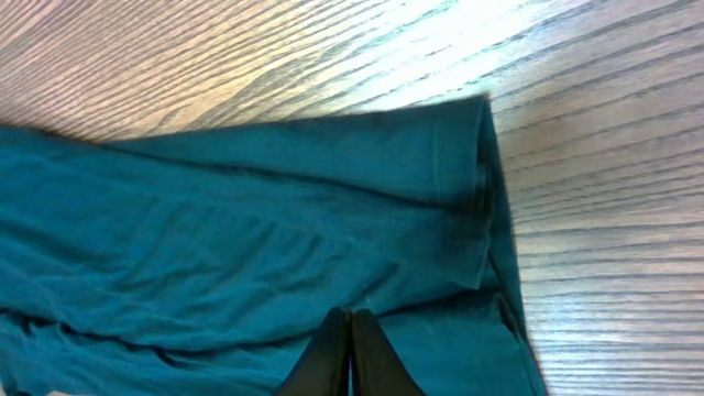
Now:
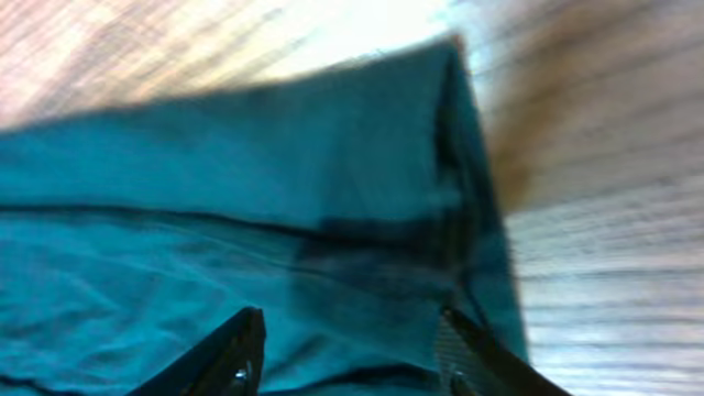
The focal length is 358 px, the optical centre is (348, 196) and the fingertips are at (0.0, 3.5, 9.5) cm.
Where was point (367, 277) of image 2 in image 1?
[434, 225]
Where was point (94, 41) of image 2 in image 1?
[264, 81]
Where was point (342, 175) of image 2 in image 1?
[421, 165]
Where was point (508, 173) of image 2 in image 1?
[510, 168]
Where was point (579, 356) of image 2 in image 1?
[551, 289]
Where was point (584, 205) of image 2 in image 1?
[551, 188]
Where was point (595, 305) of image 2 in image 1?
[559, 252]
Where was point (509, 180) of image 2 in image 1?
[510, 173]
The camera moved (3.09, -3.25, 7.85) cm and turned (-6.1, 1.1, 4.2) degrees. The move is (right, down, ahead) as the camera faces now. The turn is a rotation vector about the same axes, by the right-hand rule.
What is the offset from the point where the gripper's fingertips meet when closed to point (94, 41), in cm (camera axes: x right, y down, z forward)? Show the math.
Same point in image 1: (264, 81)
Lens distortion: small
Without the rotation = (264, 81) rotated by (6.1, -1.1, -4.2) degrees = (243, 44)
Shift in x = 243 - 94 = 149 px
Pixels from centre = 243 - 348 = -105 px
Depth = (focal length * move right - pixels from centre * move ahead) / shift = (358 * 3.09 - (-105) * 7.85) / 149 = (1106.22 - (-824.25)) / 149 = 1930.47 / 149 = 13.0 cm
Right of the camera ~ -9.4 cm
Down from the camera ~ -5.7 cm
Offset = (right, down, depth) - fingertips = (-9.4, -5.7, 13.0) - (0.0, 3.5, 9.5) = (-9.4, -9.2, 3.5) cm
Is that point where the fingertips would close? no
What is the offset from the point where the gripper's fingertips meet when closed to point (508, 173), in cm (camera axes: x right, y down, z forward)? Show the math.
Same point in image 1: (510, 168)
Lens distortion: small
Without the rotation = (510, 168) rotated by (6.1, -1.1, -4.2) degrees = (500, 118)
Shift in y = 118 - 173 = -55 px
Pixels from centre = 118 - 196 = -78 px
Depth = (focal length * move down - pixels from centre * move ahead) / shift = (358 * (-3.25) - (-78) * 7.85) / (-55) = (-1163.5 - (-612.3)) / (-55) = -551.2 / (-55) = 10.0 cm
Right of the camera = (x - centre x) * depth / focal length = (508 - 348) * 10.0 / 358 = 4.5 cm
Down from the camera = (y - centre y) * depth / focal length = (173 - 196) * 10.0 / 358 = -0.6 cm
Offset = (right, down, depth) - fingertips = (4.5, -0.6, 10.0) - (0.0, 3.5, 9.5) = (4.5, -4.1, 0.5) cm
Is that point where the fingertips would close? no
